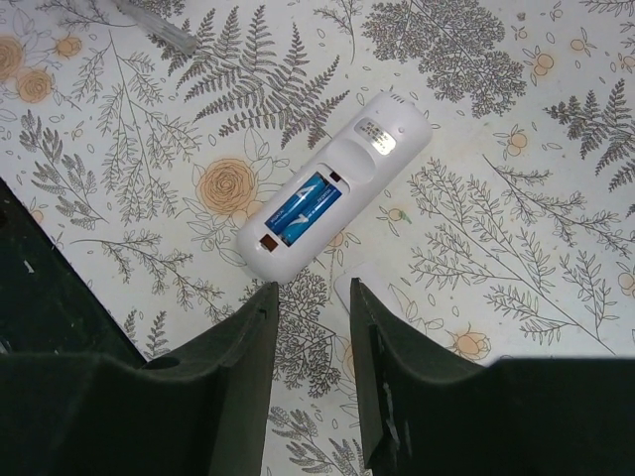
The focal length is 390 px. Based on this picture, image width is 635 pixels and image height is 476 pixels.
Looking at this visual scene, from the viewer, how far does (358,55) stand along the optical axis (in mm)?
270

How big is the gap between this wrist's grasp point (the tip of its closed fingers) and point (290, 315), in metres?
0.098

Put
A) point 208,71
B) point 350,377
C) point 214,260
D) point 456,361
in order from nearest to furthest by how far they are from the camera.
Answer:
point 456,361 < point 350,377 < point 214,260 < point 208,71

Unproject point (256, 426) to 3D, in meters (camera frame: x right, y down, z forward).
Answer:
(-0.015, 0.046, 0.097)

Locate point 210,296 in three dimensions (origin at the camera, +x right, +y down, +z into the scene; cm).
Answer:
(-6.8, 3.4, 24.9)

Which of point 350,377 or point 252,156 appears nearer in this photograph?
point 350,377

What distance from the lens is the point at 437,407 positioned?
48 mm

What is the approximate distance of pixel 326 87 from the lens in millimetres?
268

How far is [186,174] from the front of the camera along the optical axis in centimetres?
26.6

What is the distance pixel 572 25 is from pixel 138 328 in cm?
35.1

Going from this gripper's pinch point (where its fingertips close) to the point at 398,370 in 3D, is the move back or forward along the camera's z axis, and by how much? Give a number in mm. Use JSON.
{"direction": "back", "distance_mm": 80}

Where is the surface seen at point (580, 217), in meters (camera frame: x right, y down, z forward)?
(0.161, -0.015, 0.237)

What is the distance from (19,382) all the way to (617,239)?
28.7 cm

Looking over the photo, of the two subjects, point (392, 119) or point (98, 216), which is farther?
point (98, 216)

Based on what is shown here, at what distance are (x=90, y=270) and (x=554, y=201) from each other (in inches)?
11.92

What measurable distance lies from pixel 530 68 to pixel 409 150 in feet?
0.345

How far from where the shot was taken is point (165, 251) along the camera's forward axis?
0.844 ft

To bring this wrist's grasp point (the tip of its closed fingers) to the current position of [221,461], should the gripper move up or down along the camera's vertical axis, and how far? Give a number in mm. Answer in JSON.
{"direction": "down", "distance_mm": 21}

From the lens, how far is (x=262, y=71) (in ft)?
0.901

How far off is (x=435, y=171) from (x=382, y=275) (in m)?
0.076

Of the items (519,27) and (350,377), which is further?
(519,27)

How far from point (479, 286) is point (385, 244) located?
2.43 inches

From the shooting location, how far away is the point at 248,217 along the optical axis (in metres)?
0.256

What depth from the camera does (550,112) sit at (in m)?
0.250

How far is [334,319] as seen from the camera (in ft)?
0.785

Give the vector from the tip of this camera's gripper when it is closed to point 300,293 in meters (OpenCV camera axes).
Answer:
(-0.010, 0.013, 0.095)

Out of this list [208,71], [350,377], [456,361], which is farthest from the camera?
[208,71]
